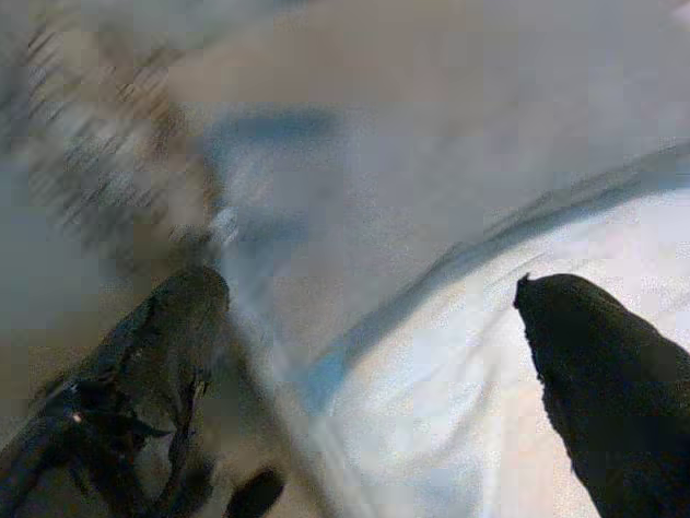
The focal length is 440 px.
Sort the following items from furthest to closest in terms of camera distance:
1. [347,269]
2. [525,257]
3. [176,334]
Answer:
[525,257], [347,269], [176,334]

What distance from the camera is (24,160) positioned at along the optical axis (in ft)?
1.087

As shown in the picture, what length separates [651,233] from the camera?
1.115 ft

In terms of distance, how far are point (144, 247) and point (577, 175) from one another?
33.3 centimetres

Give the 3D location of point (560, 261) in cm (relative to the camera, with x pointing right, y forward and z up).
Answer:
(16.0, 33.0, -0.2)

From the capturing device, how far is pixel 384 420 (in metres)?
0.299

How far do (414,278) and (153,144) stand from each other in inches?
8.72

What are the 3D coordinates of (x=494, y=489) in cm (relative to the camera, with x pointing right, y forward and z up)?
(8.7, 25.9, -13.4)

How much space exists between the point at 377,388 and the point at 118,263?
0.802 ft

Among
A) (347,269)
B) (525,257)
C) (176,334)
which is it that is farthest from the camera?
(525,257)

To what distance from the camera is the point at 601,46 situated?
294 millimetres

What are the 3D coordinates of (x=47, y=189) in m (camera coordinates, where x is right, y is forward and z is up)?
(-0.229, 0.340, 0.053)

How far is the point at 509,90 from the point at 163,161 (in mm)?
253

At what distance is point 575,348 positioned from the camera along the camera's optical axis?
81 mm

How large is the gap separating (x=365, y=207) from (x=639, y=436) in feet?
0.701

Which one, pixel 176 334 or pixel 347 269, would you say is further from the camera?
pixel 347 269

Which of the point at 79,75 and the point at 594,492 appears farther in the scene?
the point at 79,75

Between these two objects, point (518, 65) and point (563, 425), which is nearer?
point (563, 425)

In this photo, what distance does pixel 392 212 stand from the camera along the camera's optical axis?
269 mm

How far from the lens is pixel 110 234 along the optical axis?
0.360 metres

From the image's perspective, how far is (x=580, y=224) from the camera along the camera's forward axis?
1.134ft

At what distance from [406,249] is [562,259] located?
0.139 metres

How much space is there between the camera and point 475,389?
0.288 m
